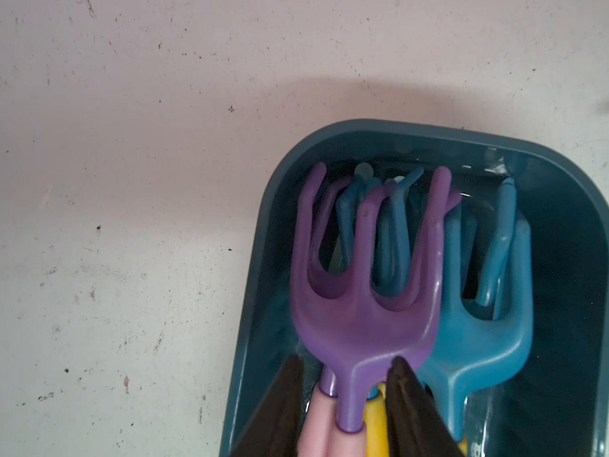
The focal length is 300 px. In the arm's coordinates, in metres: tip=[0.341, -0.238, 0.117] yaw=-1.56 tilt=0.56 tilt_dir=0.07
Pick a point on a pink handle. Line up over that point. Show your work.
Pink handle: at (348, 445)
Going straight down, the gripper lands at: (346, 331)
Error right in the image ≈ 0.000 m
Error up in the image ≈ -0.050 m
Image right, in the arm's axes = (cos(yaw), sin(yaw)) = (cos(-1.56), sin(-1.56)) = (0.011, -1.000)
Image up, in the arm's axes = (-sin(yaw), cos(yaw)) = (1.000, 0.011)
Move = error right × image right + error up × image up = 0.000 × (0.011, -1.000) + (-0.050) × (1.000, 0.011) = (-0.050, -0.001) m
Goal = tip + move = (0.341, -0.238) + (-0.050, -0.001) = (0.291, -0.239) m
Length of the move = √((-0.050)² + (-0.001)²) = 0.050 m
Already lined up (within 0.02 m)? 0.050 ≥ 0.02, so no
